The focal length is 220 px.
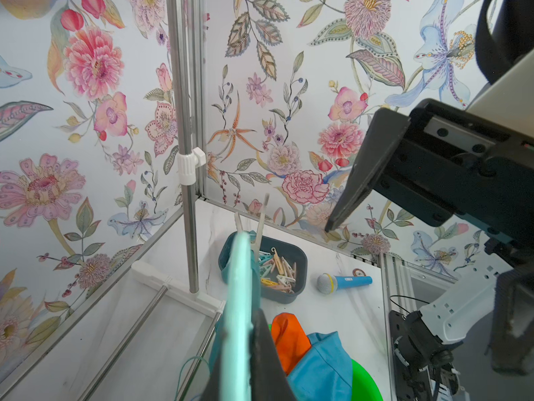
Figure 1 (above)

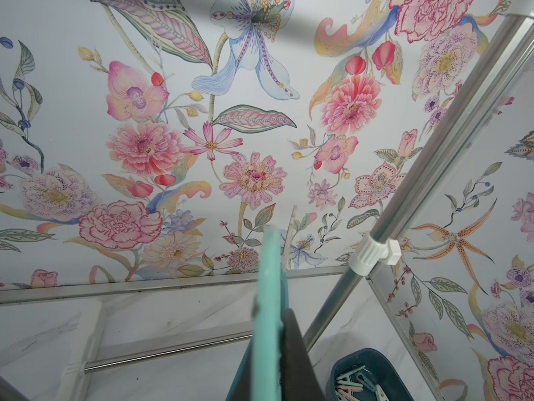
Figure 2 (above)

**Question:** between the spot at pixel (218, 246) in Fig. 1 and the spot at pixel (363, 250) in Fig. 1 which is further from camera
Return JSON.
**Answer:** {"value": "spot at pixel (363, 250) in Fig. 1"}

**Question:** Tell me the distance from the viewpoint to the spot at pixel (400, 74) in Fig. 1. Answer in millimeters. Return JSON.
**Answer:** {"value_mm": 566}

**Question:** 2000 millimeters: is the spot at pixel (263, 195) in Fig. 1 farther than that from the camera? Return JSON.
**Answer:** {"value": false}

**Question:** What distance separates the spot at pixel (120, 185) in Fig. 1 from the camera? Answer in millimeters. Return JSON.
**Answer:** {"value_mm": 571}

